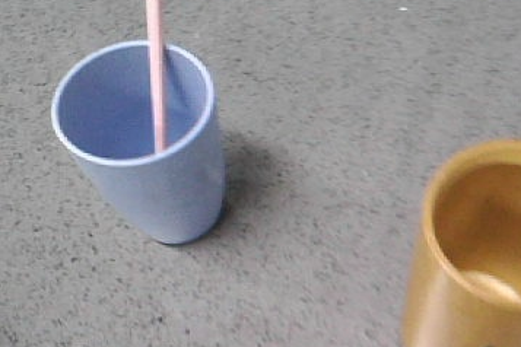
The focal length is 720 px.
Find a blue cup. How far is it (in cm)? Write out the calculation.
Location: (168, 193)
Edges: (97, 53), (215, 219)
Size in the image = √((215 - 97)² + (219 - 53)²) = 204 px
Physical size ≈ 11.2 cm
Distance = focal length · physical size / size in the image = 720 · 11.2 / 204 = 39.5 cm
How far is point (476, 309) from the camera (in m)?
0.288
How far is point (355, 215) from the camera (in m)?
0.449
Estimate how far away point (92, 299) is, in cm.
42.1
